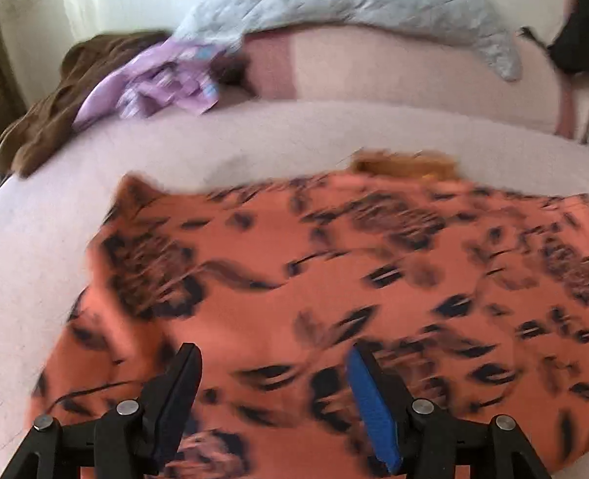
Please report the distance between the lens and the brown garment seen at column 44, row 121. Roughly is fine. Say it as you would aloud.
Fifteen inches.
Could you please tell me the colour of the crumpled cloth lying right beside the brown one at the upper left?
Lilac, or light purple.
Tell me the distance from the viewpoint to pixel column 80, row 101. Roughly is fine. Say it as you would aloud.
Sixteen inches.
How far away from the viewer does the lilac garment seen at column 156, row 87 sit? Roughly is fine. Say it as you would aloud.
Fifteen inches.
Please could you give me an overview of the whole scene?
A large rust-orange fabric with a dark floral pattern is spread over a pale, soft-looking surface, with the gripper's two fingers in front of it. Behind it lie several other pieces of cloth, including a brown one, a light purple one and a grey quilted one.
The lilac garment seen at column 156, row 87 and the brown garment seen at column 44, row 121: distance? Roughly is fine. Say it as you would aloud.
Ten inches.
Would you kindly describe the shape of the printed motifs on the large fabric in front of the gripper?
They are shaped like leaves and flowers.
